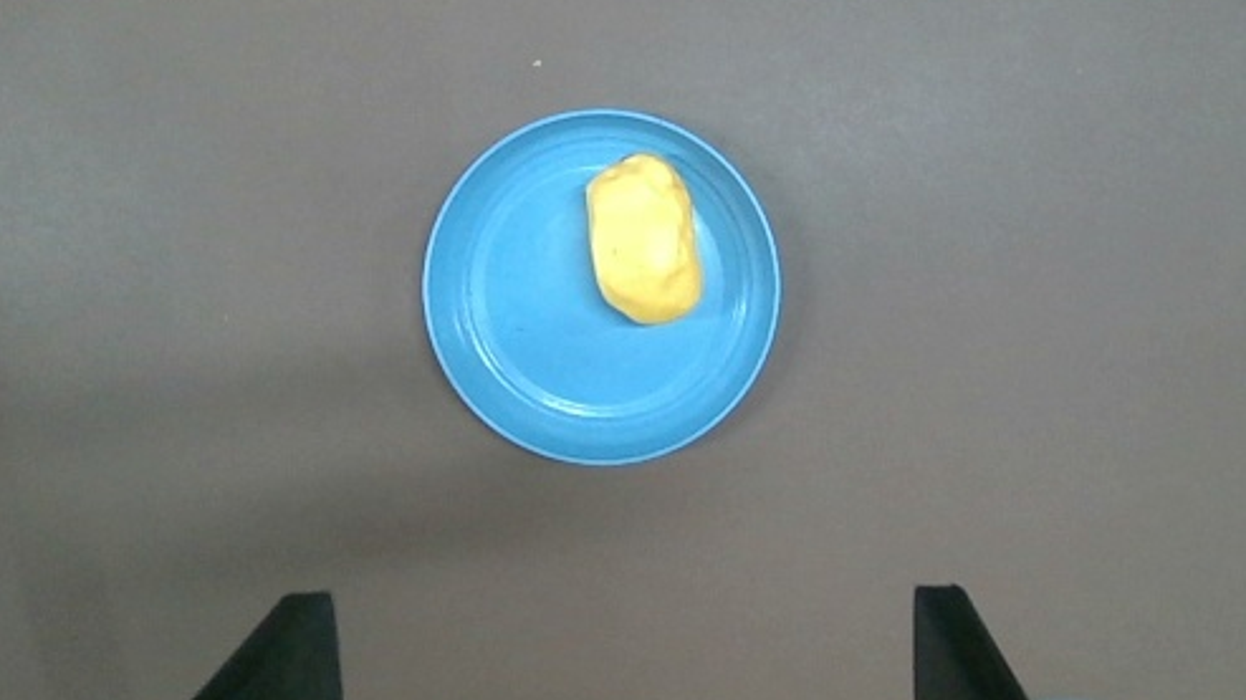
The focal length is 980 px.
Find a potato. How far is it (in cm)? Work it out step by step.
Location: (640, 243)
Edges: (632, 155), (654, 325)
Size in pixels = √((654 - 632)² + (325 - 155)²) = 171 px
Real size ≈ 9.2 cm
Distance from the camera = focal length · real size / size in pixels = 980 · 9.2 / 171 = 52.7 cm
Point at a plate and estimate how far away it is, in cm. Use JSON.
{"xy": [511, 334], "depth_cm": 55.7}
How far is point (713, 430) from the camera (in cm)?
56.8
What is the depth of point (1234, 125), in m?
0.570
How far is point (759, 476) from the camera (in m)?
0.570
